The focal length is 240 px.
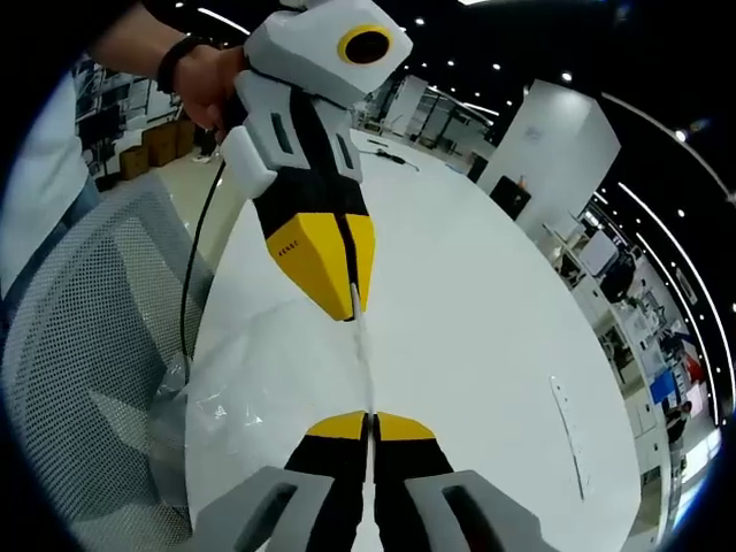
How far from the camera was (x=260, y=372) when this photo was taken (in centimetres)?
22.3

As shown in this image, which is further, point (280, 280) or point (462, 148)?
point (462, 148)

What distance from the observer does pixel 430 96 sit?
3.73 meters

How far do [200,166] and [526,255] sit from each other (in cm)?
309.8

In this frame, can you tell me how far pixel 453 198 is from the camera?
891mm

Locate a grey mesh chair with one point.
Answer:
[79, 345]

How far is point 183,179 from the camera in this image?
1744mm

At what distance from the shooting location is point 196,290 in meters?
0.25

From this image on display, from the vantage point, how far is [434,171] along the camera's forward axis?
112.9 cm

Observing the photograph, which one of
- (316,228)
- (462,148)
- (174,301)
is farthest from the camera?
(462,148)

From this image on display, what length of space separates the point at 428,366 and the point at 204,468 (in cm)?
28.7

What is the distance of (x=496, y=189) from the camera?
79.83 inches

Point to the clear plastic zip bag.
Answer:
[362,352]

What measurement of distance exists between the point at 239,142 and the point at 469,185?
1482 mm

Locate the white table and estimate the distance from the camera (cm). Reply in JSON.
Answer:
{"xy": [461, 335], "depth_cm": 36.5}

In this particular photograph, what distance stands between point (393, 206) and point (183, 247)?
0.51m

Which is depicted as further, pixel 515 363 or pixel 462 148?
pixel 462 148

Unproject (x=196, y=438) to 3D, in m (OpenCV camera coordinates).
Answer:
(-0.158, 0.133, 0.149)

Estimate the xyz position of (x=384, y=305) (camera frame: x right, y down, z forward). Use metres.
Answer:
(0.023, 0.018, 0.350)

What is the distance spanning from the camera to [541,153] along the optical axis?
164.1 centimetres
